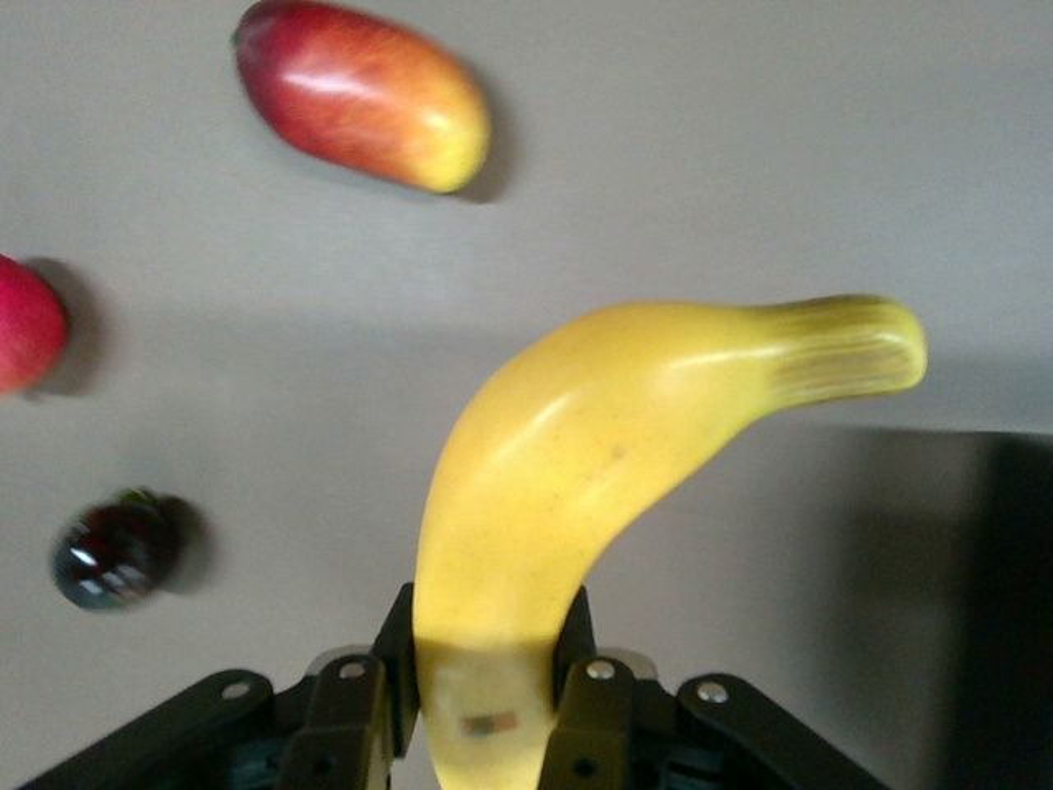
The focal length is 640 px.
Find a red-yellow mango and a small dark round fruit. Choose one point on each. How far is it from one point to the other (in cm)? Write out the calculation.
Red-yellow mango: pixel (362, 94), depth ≈ 25.9 cm
Small dark round fruit: pixel (111, 550), depth ≈ 33.3 cm
Offset across the image ≈ 25.5 cm
Depth offset = 33.3 - 25.9 = 7.4 cm
Total distance = sqrt(offset across the image^2 + depth offset^2) = sqrt(25.5^2 + 7.4^2) = 26.6 cm
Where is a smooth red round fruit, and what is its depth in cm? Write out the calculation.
Position in the image: (27, 323)
Opposite edges: (34, 272), (34, 384)
Apparent size = 384 - 272 = 112 px
Physical size ≈ 6.2 cm
Distance = focal length * physical size / apparent size = 640 * 6.2 / 112 = 35.4 cm
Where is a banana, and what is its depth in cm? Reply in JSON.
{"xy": [609, 427], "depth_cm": 11.2}
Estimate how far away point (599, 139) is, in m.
0.294
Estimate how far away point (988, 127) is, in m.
0.262
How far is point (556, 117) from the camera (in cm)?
29.6
